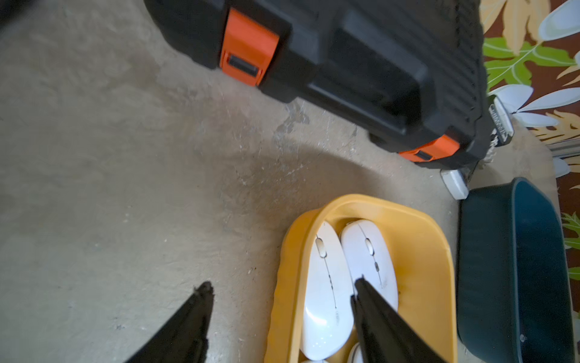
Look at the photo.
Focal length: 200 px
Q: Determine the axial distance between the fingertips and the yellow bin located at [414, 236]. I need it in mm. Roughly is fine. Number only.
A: 97
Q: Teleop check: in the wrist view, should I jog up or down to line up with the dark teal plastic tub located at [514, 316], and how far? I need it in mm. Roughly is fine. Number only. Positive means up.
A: -136
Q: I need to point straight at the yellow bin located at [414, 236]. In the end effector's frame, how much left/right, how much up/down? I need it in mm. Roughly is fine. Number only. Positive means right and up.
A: [128, -55]
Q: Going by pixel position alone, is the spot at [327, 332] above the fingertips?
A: No
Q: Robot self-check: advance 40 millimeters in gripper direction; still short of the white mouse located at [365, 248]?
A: Yes
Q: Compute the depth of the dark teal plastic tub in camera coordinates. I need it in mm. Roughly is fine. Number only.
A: 219
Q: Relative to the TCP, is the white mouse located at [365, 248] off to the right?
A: Yes
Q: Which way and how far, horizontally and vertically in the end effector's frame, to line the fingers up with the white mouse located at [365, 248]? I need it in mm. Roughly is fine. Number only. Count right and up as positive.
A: [76, -60]
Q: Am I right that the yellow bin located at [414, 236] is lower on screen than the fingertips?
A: No
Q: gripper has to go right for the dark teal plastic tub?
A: Yes
